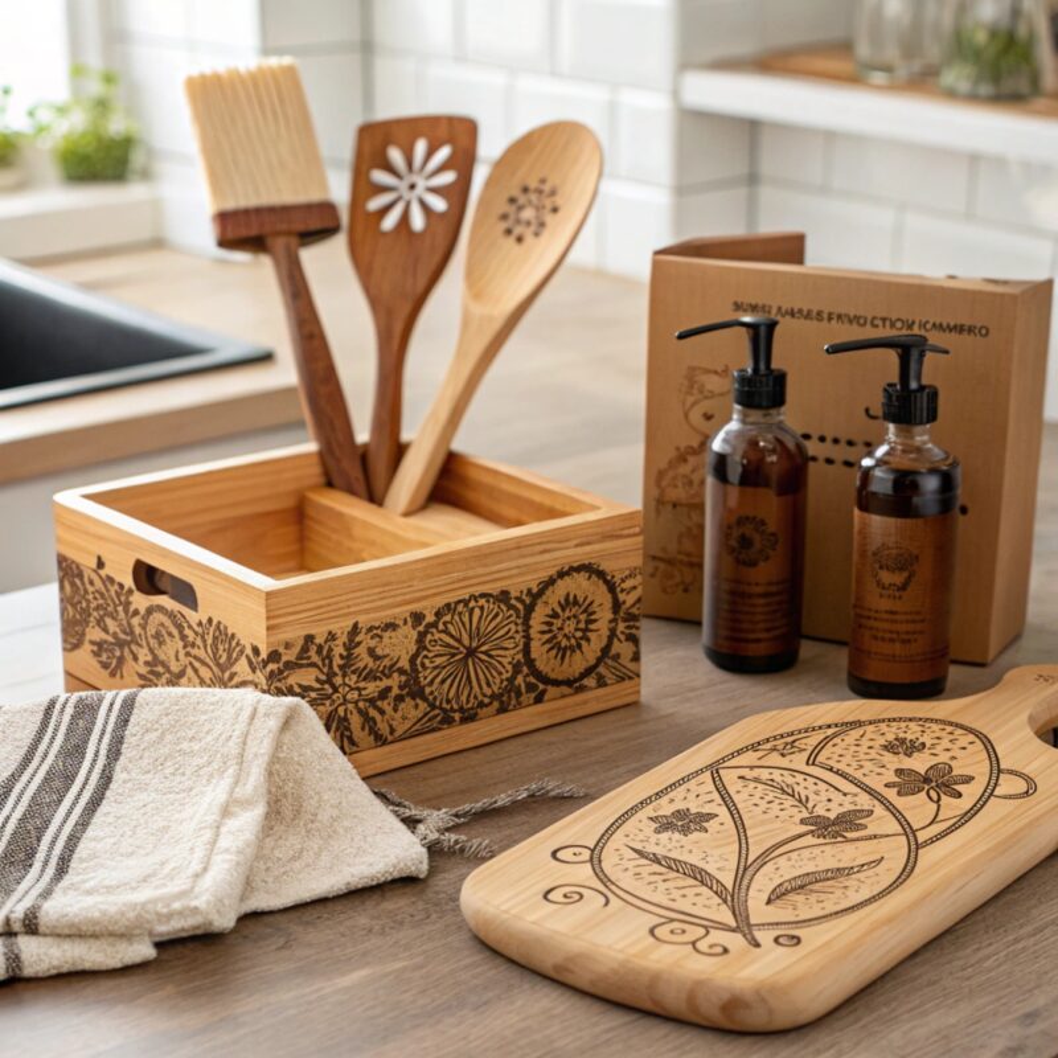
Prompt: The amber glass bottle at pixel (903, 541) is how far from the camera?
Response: Around 1.47 m

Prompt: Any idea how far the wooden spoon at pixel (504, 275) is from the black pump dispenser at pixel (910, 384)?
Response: Around 0.25 m

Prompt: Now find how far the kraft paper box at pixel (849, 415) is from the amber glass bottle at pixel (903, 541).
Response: Around 0.13 m

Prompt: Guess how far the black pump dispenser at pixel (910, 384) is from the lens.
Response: Around 1.45 m

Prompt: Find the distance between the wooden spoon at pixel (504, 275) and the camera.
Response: Around 1.56 m

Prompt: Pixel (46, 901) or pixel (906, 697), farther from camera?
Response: Pixel (906, 697)

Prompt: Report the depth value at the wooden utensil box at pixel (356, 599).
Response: Around 1.41 m

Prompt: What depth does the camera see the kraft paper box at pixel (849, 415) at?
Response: Around 1.57 m

